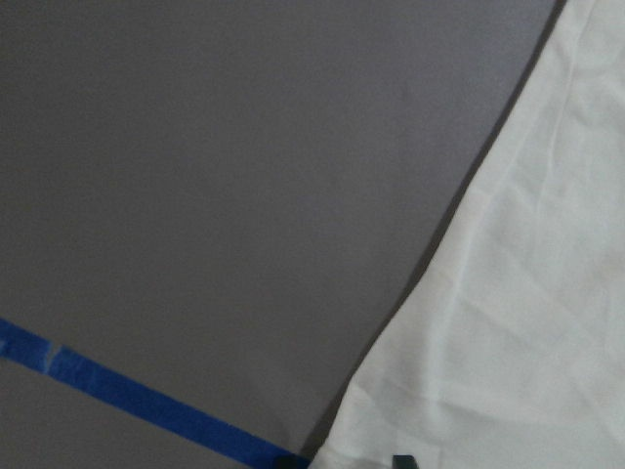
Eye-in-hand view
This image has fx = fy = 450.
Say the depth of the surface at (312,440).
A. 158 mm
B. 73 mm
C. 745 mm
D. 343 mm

A

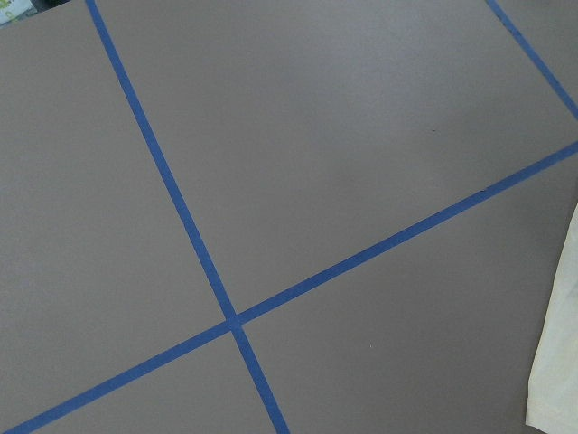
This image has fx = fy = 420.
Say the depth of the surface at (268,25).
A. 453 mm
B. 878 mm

A

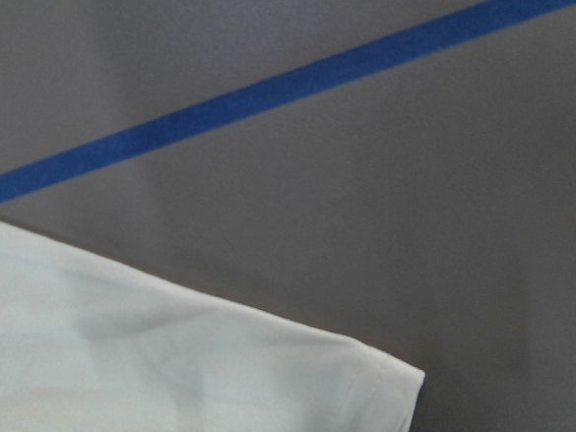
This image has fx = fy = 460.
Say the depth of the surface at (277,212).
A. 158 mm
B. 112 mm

A

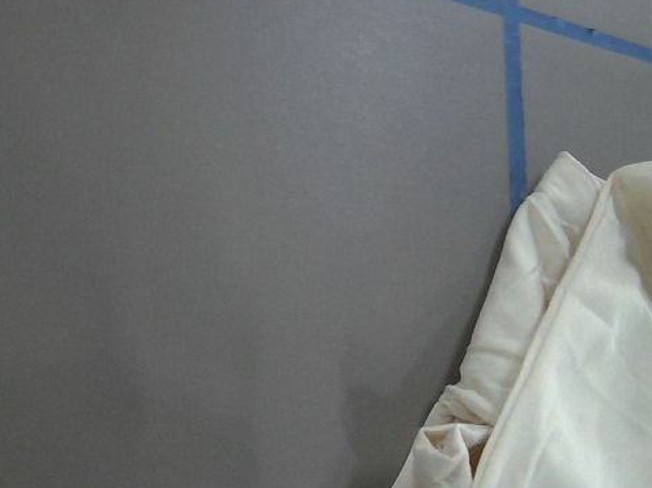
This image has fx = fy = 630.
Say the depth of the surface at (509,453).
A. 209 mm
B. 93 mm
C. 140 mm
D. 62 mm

A

